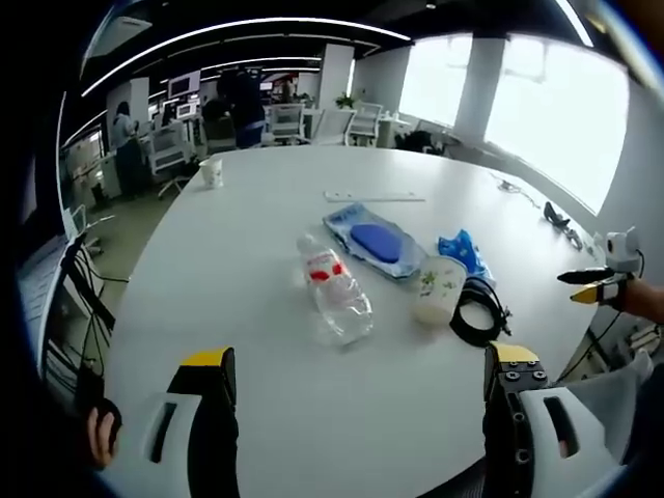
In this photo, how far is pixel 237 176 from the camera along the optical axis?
0.60 metres

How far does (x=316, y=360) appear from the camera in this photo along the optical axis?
0.770 ft

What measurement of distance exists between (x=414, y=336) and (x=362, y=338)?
0.234ft

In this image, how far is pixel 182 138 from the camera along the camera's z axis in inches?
66.00

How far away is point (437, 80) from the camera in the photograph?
2614mm

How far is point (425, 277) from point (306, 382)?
8.08 inches

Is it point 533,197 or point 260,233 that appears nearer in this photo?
point 260,233

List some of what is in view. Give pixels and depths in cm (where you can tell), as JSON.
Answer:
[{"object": "white cup", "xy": [440, 292], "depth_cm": 26.4}, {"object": "crumpled blue bag", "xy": [462, 252], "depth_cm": 40.5}, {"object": "black coiled cable", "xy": [478, 311]}, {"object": "white strip", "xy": [374, 195], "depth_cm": 58.5}, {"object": "round white bench", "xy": [259, 239], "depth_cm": 38.6}, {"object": "small cup", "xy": [211, 172], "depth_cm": 49.6}]

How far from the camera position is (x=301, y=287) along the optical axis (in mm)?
314

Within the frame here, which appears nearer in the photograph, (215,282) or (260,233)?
(215,282)

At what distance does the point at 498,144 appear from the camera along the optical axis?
2015mm

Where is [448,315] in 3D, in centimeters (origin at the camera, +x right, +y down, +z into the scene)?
(12.5, 7.8, 25.7)

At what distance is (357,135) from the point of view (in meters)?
2.96

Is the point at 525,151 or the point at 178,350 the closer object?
the point at 178,350

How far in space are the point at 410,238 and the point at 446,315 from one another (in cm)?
20.1

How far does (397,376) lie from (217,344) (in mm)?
226

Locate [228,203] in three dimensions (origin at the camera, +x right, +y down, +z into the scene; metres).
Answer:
(-0.306, -0.129, 0.474)

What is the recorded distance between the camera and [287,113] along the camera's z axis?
2437 millimetres
